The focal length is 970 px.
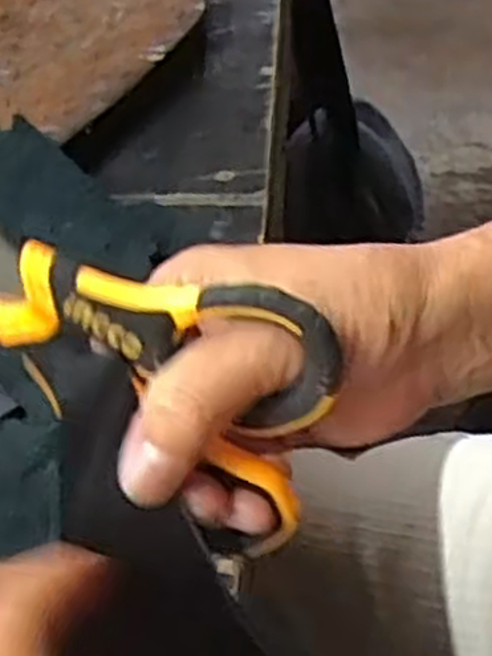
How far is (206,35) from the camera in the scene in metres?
0.512

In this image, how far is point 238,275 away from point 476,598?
0.805 feet

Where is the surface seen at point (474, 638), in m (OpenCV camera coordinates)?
(0.104, 0.141, 0.449)

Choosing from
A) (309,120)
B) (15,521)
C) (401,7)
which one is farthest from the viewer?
(401,7)

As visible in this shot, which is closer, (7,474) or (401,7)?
(7,474)

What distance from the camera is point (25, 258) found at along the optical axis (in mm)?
273

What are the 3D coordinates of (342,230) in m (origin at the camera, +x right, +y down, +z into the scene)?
(0.104, -0.106, 1.032)

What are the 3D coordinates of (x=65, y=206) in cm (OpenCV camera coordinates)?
(-7.8, -5.3, 41.9)

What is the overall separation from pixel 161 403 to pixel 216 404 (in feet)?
0.049

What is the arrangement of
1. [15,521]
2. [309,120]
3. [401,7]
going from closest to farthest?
[15,521]
[309,120]
[401,7]

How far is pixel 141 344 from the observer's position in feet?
0.890

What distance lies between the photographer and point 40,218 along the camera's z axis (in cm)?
41.7

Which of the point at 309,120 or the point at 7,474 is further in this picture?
the point at 309,120

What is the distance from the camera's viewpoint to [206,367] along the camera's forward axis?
10.42 inches

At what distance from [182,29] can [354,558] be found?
0.283 metres

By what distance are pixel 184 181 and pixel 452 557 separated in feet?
0.727

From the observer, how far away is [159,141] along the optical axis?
1.527 ft

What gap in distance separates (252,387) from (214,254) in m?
0.054

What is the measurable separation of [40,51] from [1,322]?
25.8 centimetres

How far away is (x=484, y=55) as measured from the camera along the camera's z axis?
155.0 centimetres

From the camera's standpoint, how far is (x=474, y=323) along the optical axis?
0.292m

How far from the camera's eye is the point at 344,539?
49.9 centimetres
